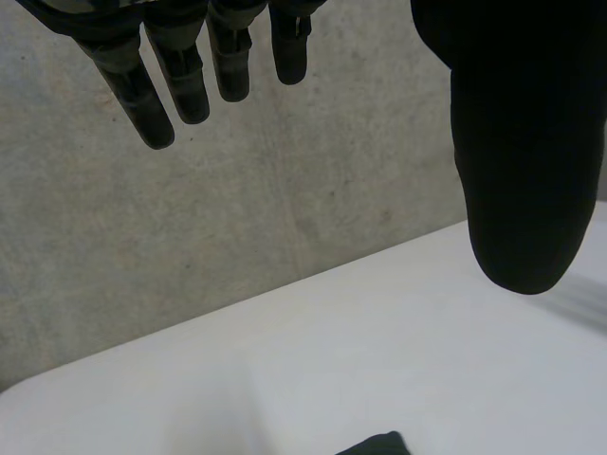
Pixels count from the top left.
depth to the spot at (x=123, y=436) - 45.2 centimeters
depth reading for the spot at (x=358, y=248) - 79.9 centimeters
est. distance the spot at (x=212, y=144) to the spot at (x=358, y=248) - 36.5 centimeters
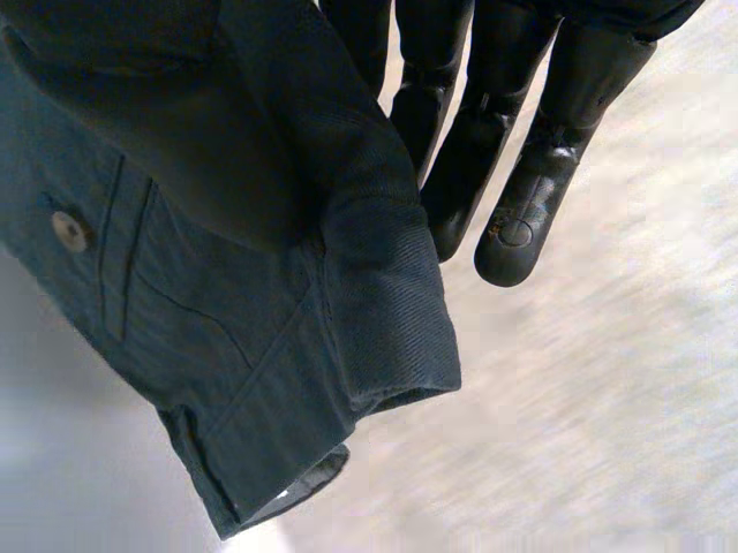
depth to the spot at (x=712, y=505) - 48.9 centimeters
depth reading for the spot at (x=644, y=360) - 52.7 centimeters
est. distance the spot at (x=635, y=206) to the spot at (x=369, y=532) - 50.6 centimeters
